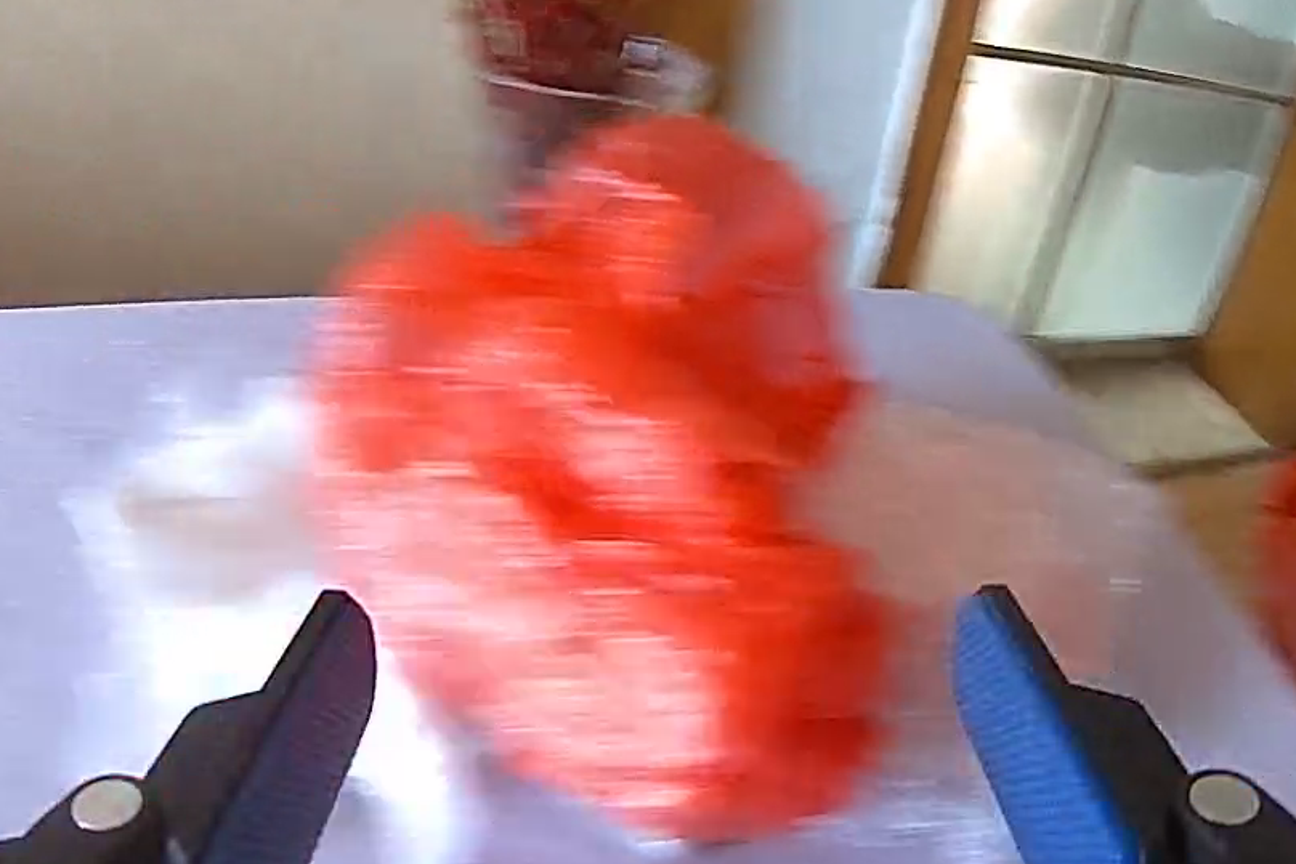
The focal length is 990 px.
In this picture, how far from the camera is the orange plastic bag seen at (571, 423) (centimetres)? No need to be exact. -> Roughly 17 cm from the viewpoint.
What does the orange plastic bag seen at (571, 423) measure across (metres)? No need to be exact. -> Maybe 0.10 m.
